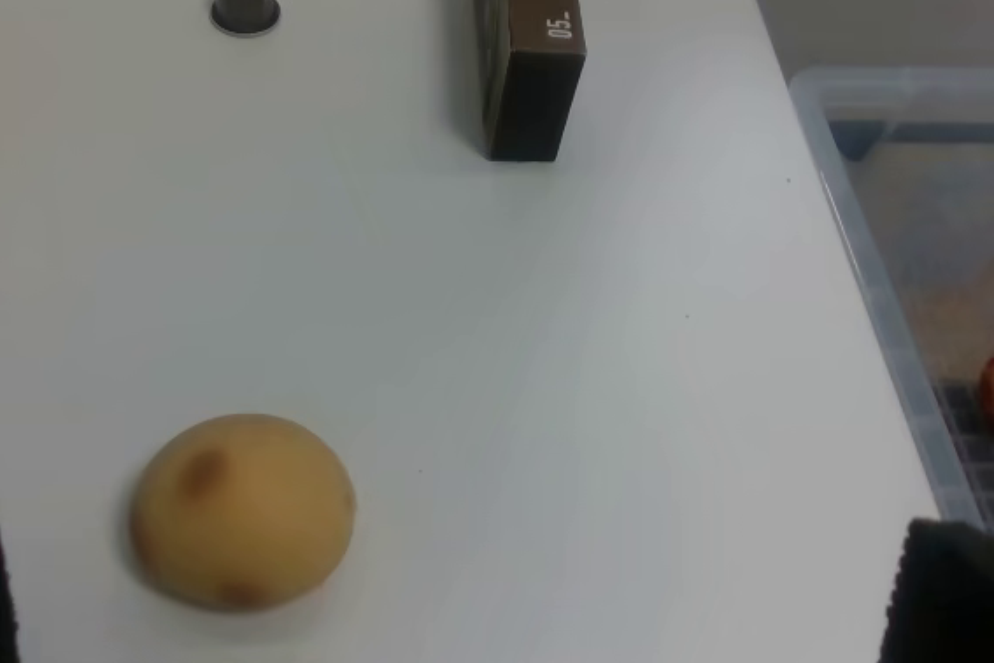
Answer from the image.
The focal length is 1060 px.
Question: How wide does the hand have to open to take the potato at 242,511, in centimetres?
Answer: The width of the potato at 242,511 is 8 cm.

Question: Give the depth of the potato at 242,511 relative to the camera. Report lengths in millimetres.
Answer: The depth of the potato at 242,511 is 342 mm.

